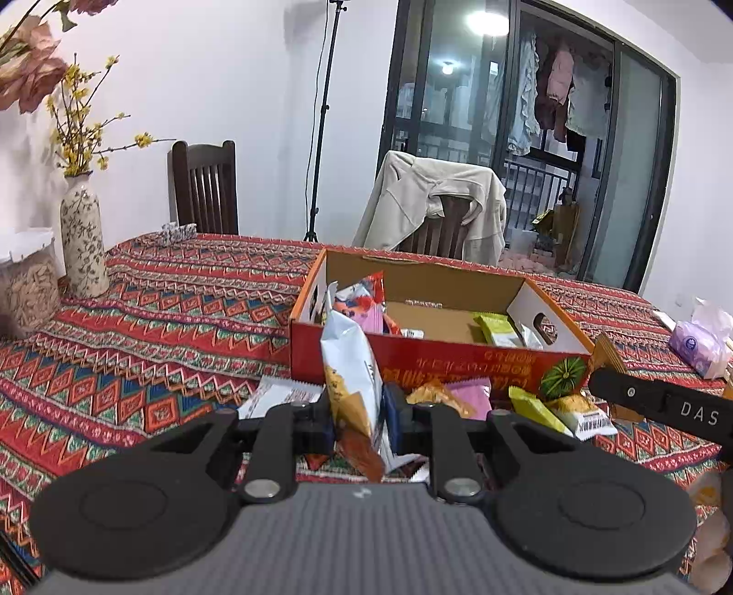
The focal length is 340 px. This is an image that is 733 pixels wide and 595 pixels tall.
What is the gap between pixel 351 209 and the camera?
1.932 meters

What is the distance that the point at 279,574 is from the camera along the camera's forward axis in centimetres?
3.8

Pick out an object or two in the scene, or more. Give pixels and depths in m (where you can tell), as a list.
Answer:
- red cardboard box (412, 355): 0.308 m
- jacket (431, 211): 1.260 m
- flowered vase (83, 247): 0.378 m
- lidded jar (25, 286)
- red packet (367, 298): 0.402 m
- purple tissue pack (699, 346)

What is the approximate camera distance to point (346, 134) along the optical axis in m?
1.750

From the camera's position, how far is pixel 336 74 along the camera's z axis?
1579 millimetres

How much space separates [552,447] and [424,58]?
2.260m

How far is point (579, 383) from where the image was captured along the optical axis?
0.326 m

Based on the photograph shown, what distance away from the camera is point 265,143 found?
5.022 ft

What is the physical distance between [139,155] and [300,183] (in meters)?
1.293

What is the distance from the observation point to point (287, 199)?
1.911 meters

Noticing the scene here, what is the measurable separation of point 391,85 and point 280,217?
1.057 meters

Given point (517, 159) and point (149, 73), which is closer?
point (149, 73)

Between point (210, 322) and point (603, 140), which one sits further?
point (603, 140)

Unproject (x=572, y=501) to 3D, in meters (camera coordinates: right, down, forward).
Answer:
(0.039, 0.037, 0.048)

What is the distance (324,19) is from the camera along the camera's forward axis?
4.697ft

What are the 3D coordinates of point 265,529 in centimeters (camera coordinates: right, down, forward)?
(-1.7, 3.8, 4.7)

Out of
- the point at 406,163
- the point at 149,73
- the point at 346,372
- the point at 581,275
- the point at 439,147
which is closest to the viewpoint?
the point at 346,372

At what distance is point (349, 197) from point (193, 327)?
5.404 ft
